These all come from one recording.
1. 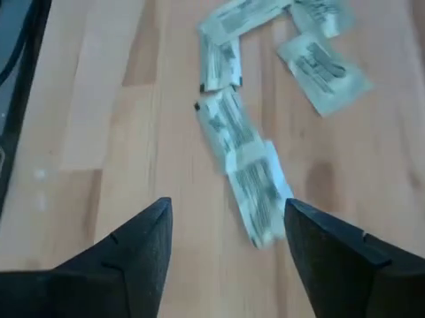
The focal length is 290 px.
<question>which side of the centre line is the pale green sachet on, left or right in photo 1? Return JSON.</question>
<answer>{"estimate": "right"}</answer>
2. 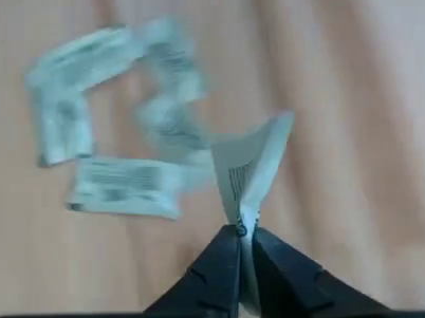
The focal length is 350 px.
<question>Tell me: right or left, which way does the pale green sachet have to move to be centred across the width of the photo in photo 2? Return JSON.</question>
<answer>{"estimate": "right"}</answer>
